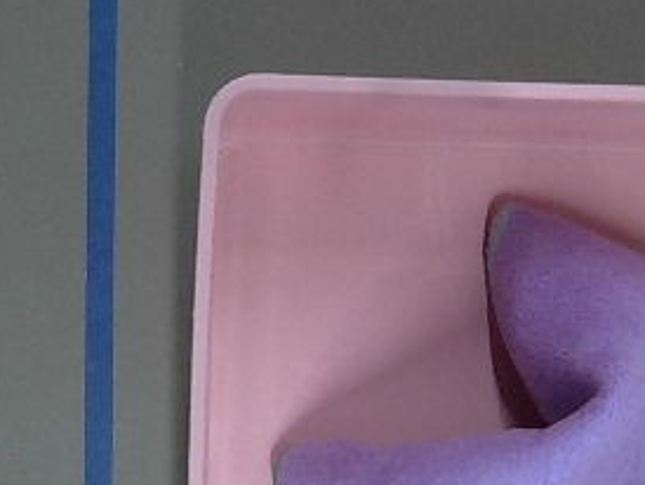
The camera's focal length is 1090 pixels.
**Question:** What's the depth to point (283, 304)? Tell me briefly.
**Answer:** 39.4 cm, roughly.

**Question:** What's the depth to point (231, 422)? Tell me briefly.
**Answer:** 39.2 cm, roughly.

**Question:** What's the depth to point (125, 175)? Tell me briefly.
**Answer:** 38.6 cm, roughly.

